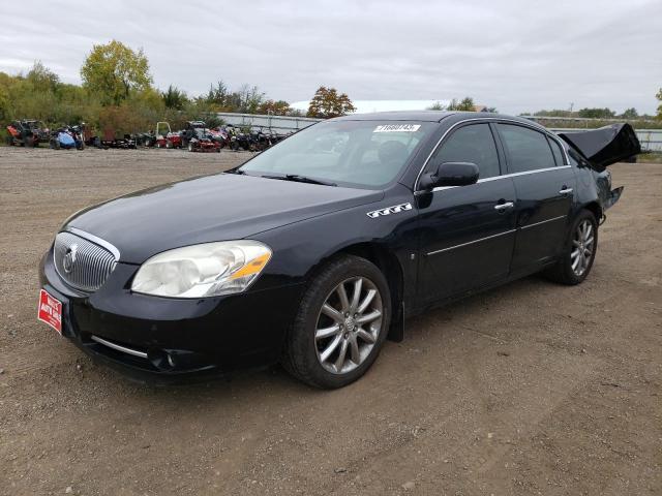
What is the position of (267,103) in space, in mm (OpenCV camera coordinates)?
(-7623, -17292, 65625)

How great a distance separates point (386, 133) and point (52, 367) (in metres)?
2.62

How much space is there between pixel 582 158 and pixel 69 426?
491cm

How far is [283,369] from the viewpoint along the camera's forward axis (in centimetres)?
324

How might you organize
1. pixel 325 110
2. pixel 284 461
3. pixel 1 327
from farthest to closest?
pixel 325 110 > pixel 1 327 > pixel 284 461

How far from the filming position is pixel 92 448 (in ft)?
8.21

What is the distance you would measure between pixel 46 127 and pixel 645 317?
1125 inches

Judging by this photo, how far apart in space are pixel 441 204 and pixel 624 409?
1.57 metres

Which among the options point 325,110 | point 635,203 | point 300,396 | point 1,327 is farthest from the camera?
point 325,110

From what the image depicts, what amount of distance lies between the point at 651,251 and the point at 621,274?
5.09 ft

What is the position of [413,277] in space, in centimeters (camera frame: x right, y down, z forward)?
(51, 18, 340)

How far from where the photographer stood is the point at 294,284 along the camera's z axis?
2740mm

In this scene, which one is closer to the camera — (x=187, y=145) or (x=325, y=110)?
(x=187, y=145)

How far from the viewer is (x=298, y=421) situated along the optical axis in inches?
109

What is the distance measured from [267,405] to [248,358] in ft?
1.22

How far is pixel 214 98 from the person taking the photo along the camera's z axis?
65.1 meters

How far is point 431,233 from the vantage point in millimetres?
3459

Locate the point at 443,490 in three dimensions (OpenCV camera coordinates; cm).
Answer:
(47, 103, 231)

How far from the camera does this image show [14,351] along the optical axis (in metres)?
3.39

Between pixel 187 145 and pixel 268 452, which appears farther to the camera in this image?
pixel 187 145

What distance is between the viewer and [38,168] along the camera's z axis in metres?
14.5

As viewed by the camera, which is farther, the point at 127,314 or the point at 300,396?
the point at 300,396

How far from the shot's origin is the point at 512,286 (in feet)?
16.9
